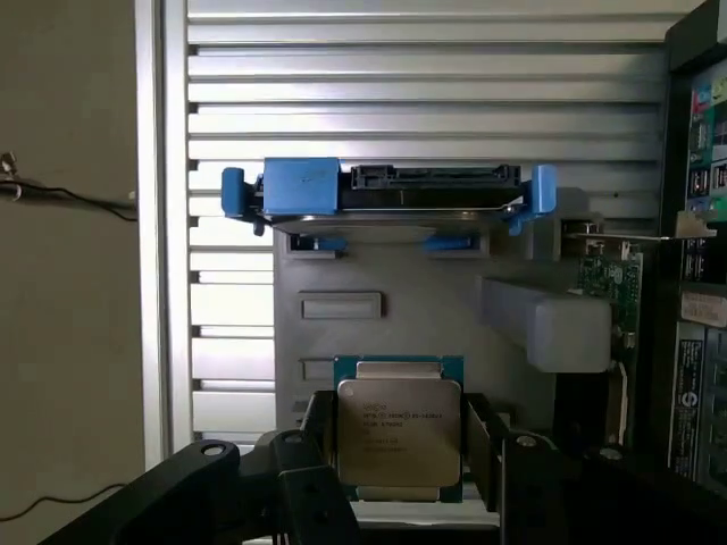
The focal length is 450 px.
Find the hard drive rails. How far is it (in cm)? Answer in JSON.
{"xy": [301, 187], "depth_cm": 15.1}
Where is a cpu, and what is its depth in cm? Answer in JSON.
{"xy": [398, 436], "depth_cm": 13.6}
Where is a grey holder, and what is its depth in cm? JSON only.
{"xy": [386, 265], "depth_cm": 30.2}
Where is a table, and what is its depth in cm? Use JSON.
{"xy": [432, 80], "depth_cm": 30.1}
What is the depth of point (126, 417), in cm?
118.1
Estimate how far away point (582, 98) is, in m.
0.297
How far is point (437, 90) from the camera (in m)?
0.301
